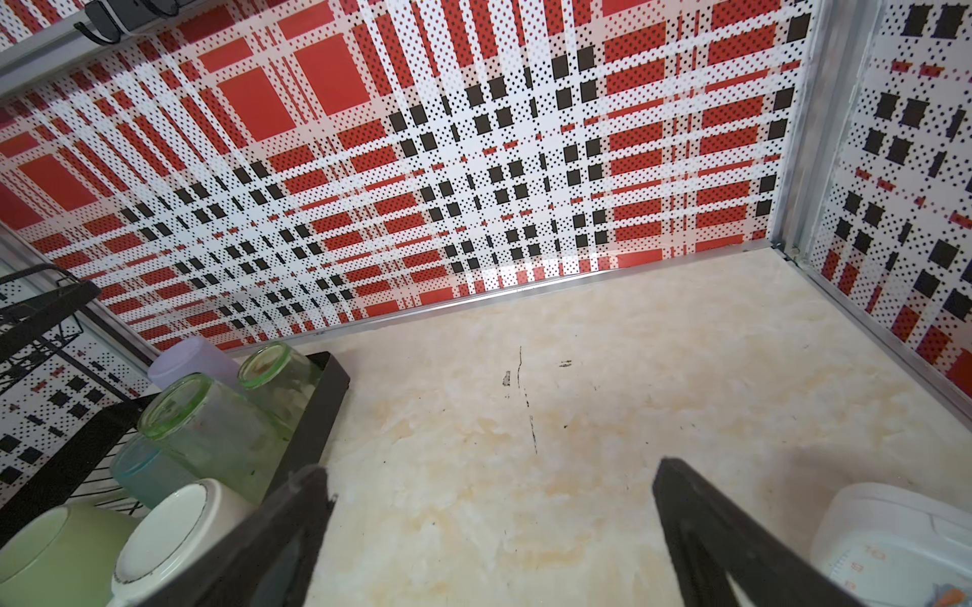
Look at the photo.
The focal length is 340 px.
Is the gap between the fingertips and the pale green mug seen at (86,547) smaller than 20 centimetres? no
